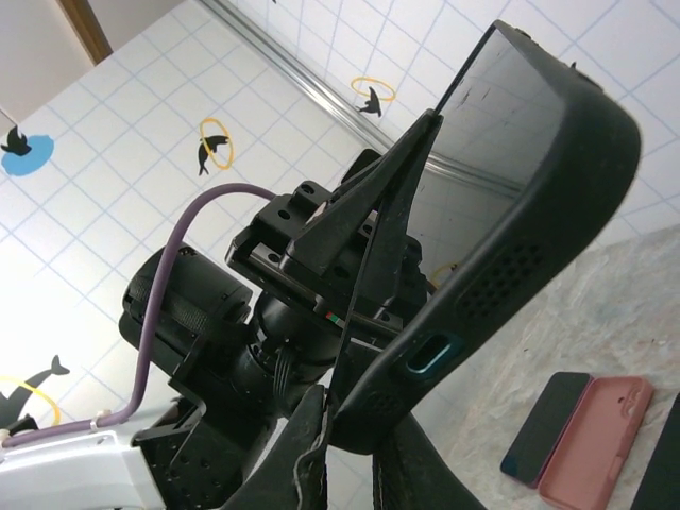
Operator: What's the depth of point <533, 440> in this frame (metres)? Digits only.
Robot: 0.479
Operator: What's the depth of point <69, 335> in this frame (metres)? Digits only.
Robot: 0.704
Operator: What's the depth of point <74, 132> in this frame (metres)? Digits only.
Robot: 0.776
Operator: What's the depth of point <66, 252> in this frame (metres)? Digits only.
Robot: 0.731
Operator: What's the depth of point <624, 274> in this frame (metres)? Digits only.
Robot: 0.585
Operator: What's the depth of point <632, 379> in this frame (metres)? Digits only.
Robot: 0.421
